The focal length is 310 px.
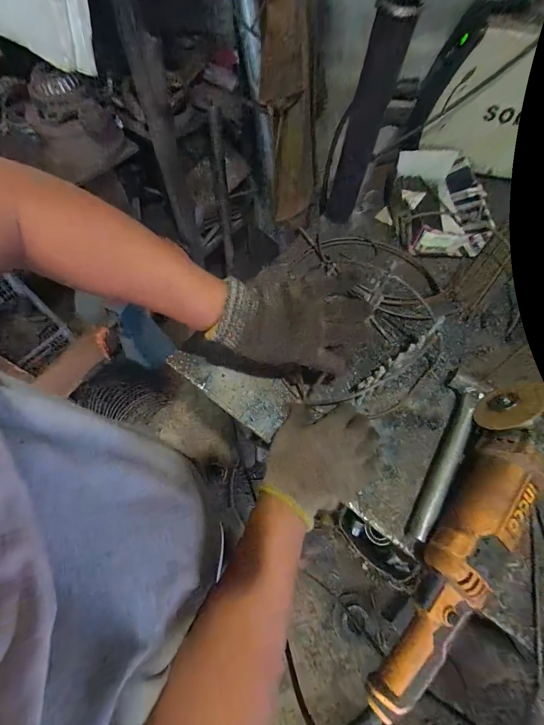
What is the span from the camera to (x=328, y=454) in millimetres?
349

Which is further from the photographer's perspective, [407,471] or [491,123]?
[491,123]

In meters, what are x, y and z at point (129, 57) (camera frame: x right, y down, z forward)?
(-0.383, -0.819, 0.846)

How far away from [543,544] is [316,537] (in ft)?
2.934

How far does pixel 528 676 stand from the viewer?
93.1 cm

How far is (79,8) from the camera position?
722mm

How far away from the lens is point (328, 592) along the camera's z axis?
3.513ft

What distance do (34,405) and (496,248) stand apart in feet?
2.335

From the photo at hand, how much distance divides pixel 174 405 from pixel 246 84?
1.193 meters

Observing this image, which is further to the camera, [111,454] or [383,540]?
[383,540]

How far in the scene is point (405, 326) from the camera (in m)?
0.515

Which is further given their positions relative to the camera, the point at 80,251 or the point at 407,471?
the point at 407,471

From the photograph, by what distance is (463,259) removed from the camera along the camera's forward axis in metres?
0.575

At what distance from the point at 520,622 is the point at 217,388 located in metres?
0.435

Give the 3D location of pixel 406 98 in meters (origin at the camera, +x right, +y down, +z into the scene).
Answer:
(0.291, -0.572, 0.682)

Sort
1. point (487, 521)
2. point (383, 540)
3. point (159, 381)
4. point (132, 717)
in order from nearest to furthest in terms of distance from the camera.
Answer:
point (132, 717), point (487, 521), point (383, 540), point (159, 381)

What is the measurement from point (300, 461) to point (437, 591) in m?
0.183

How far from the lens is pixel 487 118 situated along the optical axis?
58.7cm

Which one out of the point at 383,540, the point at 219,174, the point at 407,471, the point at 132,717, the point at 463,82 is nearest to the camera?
the point at 132,717

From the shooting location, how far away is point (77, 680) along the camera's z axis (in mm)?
166

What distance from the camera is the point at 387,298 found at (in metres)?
0.530

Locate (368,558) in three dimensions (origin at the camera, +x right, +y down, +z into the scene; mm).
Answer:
(322, 651, 1047)

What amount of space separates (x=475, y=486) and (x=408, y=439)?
94 mm
